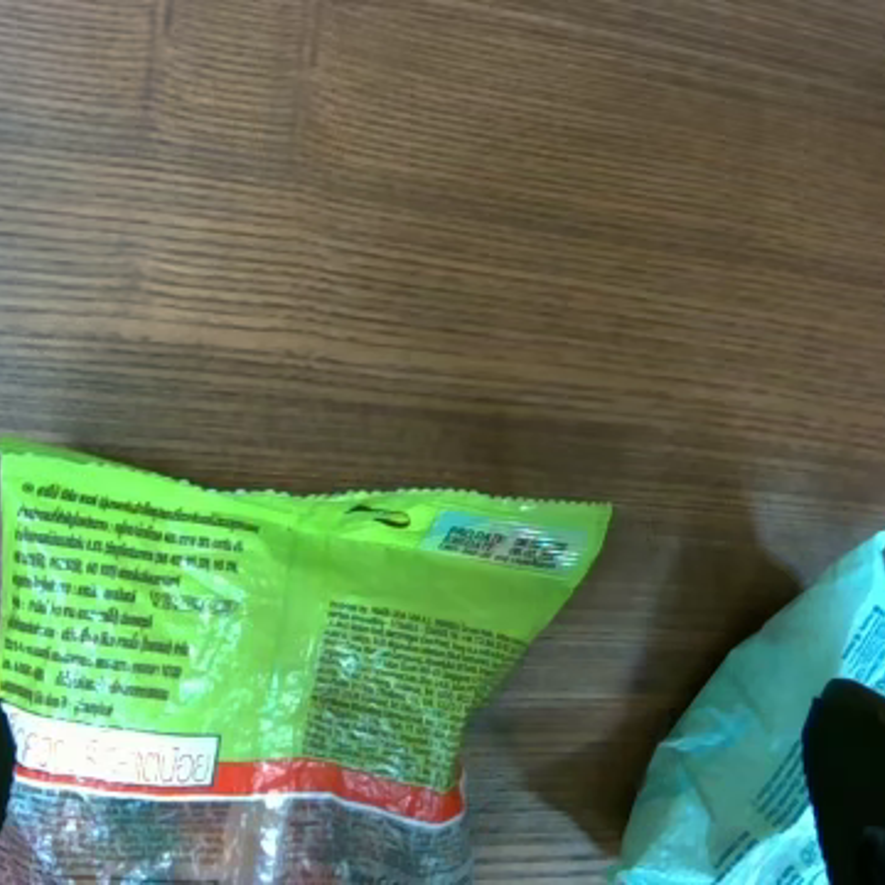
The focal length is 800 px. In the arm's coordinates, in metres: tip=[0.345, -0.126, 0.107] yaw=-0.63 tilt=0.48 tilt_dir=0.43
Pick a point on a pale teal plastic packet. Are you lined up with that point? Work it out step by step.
Pale teal plastic packet: at (723, 819)
Spot straight below the gripper: (311, 575)
Error right in the image ≈ 0.112 m
Error up in the image ≈ -0.071 m
Image right, in the arm's axes = (cos(yaw), sin(yaw)) = (cos(-0.63), sin(-0.63)) = (0.808, -0.589)
Image up, in the arm's axes = (-sin(yaw), cos(yaw)) = (0.589, 0.808)
Move = error right * image right + error up * image up = 0.112 * (0.808, -0.589) + (-0.071) * (0.589, 0.808) = (0.049, -0.123) m
Target = tip + move = (0.345, -0.126) + (0.049, -0.123) = (0.394, -0.249) m
Distance to move = sqrt(0.049^2 + (-0.123)^2) = 0.132 m
Lined up (within 0.02 m)? 0.132 >= 0.02, so no
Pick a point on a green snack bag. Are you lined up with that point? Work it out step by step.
Green snack bag: at (259, 640)
Spot straight below the gripper: (311, 575)
Error right in the image ≈ -0.011 m
Error up in the image ≈ -0.013 m
Image right, in the arm's axes = (cos(yaw), sin(yaw)) = (cos(-0.63), sin(-0.63)) = (0.808, -0.589)
Image up, in the arm's axes = (-sin(yaw), cos(yaw)) = (0.589, 0.808)
Move = error right * image right + error up * image up = -0.011 * (0.808, -0.589) + (-0.013) * (0.589, 0.808) = (-0.017, -0.004) m
Target = tip + move = (0.345, -0.126) + (-0.017, -0.004) = (0.328, -0.130) m
Distance to move = sqrt((-0.017)^2 + (-0.004)^2) = 0.017 m
Lined up (within 0.02 m)? 0.017 < 0.02, so yes
